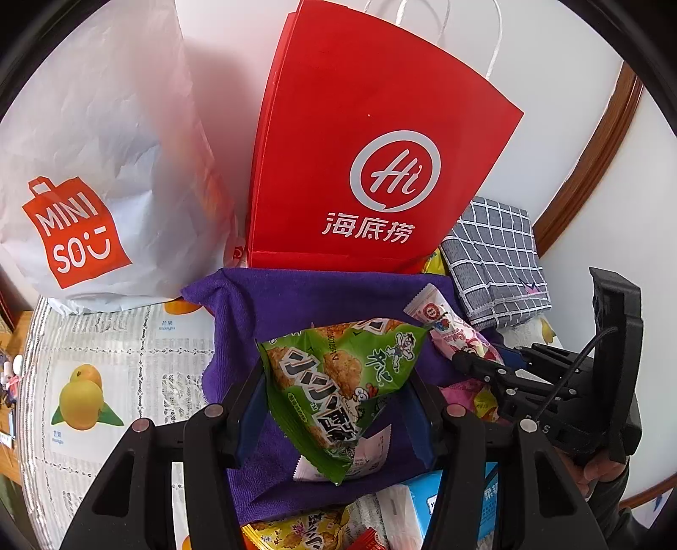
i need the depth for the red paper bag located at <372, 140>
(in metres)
0.169 metres.
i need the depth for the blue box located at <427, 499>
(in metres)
0.132 metres.
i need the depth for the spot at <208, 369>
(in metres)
0.187 metres.
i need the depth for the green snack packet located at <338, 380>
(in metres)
0.094 metres.
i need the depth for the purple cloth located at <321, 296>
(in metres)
0.276 metres.
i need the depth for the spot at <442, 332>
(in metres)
0.194 metres.
